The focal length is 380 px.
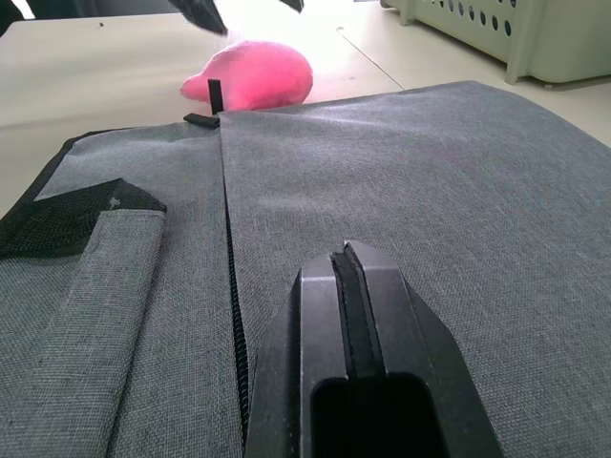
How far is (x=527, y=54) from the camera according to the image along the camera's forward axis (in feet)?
1.055

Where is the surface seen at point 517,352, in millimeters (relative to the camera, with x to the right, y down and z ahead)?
(55, 33, 96)

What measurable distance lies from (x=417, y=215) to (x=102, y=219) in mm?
116

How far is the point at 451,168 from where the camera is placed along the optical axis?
0.546 ft

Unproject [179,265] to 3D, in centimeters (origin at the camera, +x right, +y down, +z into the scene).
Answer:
(-4.4, 1.4, 13.2)

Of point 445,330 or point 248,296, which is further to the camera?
point 248,296

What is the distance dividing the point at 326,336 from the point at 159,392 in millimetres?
54

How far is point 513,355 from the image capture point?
9.5cm

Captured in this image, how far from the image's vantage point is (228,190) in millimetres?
160

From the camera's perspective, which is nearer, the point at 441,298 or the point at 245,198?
the point at 441,298

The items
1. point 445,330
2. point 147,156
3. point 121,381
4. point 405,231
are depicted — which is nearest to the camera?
point 445,330

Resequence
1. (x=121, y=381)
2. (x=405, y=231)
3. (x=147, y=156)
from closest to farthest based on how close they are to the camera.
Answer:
(x=121, y=381) < (x=405, y=231) < (x=147, y=156)

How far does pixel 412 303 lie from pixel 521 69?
0.348 m

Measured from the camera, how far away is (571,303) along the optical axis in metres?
0.109

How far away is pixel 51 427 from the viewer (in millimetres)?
85

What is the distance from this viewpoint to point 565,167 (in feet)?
0.561

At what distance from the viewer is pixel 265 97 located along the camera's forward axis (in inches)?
10.34

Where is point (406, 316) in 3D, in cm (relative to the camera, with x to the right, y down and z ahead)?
(1.7, 1.6, 6.4)

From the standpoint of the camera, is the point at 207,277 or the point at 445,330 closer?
the point at 445,330

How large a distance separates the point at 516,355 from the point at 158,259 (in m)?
0.118

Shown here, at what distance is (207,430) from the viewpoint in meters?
0.085

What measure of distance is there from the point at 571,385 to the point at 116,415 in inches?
4.32

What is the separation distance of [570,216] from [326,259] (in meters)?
0.116
